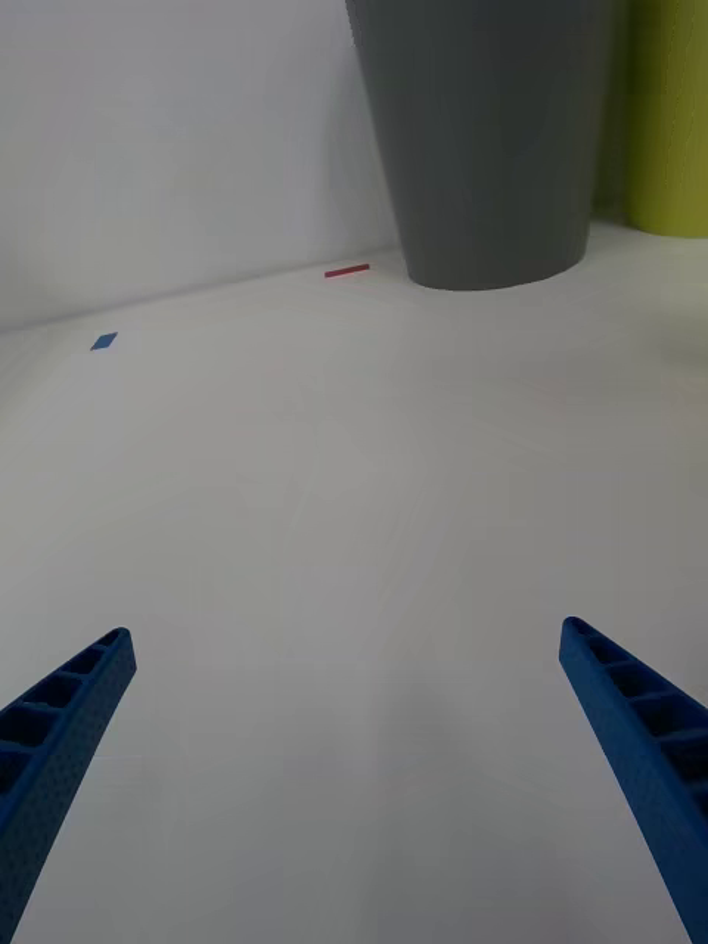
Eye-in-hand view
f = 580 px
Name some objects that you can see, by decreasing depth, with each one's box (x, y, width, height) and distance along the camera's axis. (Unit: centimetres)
blue tape piece: [91, 332, 27, 19], 55.2 cm
yellow-green cup: [627, 0, 81, 237], 46.0 cm
gray cup: [347, 0, 265, 291], 38.9 cm

